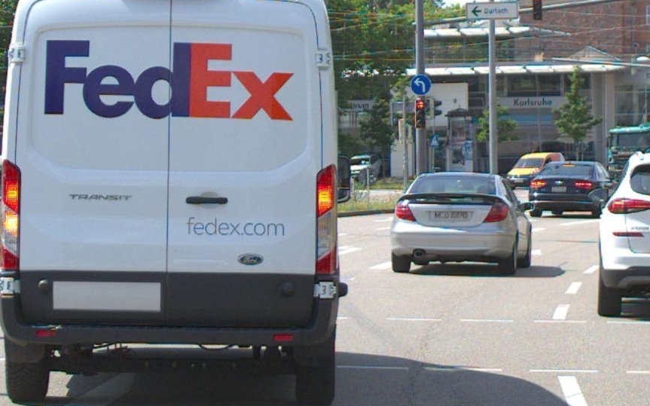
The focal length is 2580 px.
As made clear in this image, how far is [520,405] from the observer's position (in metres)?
16.2

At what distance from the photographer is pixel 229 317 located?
14.3 meters

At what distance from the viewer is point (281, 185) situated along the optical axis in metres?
14.4

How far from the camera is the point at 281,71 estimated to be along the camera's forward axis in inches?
568

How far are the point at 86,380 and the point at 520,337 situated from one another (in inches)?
298

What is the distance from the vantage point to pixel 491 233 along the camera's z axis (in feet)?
112

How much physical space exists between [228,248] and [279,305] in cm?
42

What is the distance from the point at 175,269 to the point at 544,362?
5902mm

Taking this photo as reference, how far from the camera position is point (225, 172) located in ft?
47.1

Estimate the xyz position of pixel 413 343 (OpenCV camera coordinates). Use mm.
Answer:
(733, 1168, 21543)

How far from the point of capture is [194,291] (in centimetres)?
1428

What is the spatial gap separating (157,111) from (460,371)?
5.07 m

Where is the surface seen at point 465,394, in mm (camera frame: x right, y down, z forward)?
(917, 1246, 16909)

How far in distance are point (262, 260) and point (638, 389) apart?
4.09m

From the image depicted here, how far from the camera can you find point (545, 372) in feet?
61.8

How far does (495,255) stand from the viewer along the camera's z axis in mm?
34482

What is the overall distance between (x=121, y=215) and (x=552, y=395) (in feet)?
12.6

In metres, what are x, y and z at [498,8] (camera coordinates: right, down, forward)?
(4.97, -5.51, 73.79)
